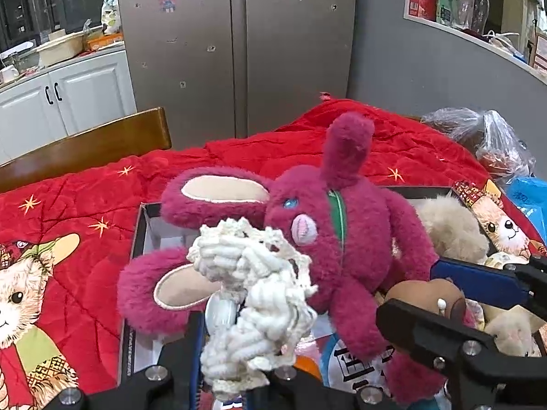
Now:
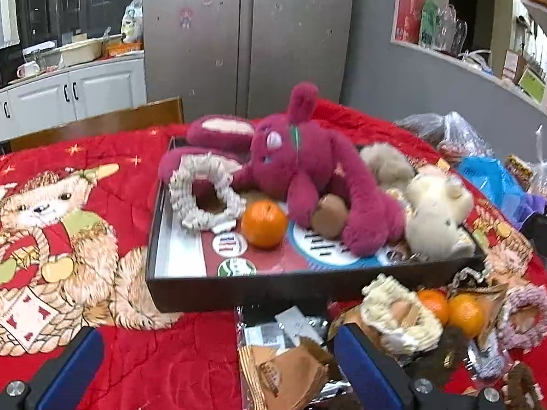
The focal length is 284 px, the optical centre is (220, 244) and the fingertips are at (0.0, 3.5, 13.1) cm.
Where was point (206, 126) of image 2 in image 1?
[190, 191]
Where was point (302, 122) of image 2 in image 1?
[347, 186]
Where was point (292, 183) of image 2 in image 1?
[334, 300]
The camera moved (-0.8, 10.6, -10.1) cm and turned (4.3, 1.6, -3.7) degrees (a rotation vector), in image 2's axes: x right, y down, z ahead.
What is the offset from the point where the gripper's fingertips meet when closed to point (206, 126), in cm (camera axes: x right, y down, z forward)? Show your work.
In image 1: (190, 191)
Lens distortion: too large to triangulate
Estimated depth ≈ 29.0 cm
Right of the camera ≈ -1.5 cm
Down from the camera ≈ -13.0 cm
From the fingertips = (right, down, depth) − fingertips = (-1.5, -13.0, 29.0) − (0.0, 3.5, 13.1) = (-1.5, -16.5, 15.9) cm
Between the fingers? no
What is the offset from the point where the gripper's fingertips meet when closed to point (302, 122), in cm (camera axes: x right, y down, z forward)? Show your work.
In image 1: (347, 186)
Lens distortion: too large to triangulate
Estimated depth ≈ 26.2 cm
Right of the camera ≈ 8.4 cm
Down from the camera ≈ -12.5 cm
From the fingertips = (right, down, depth) − fingertips = (8.4, -12.5, 26.2) − (0.0, 3.5, 13.1) = (8.4, -16.0, 13.1) cm
Between the fingers? no
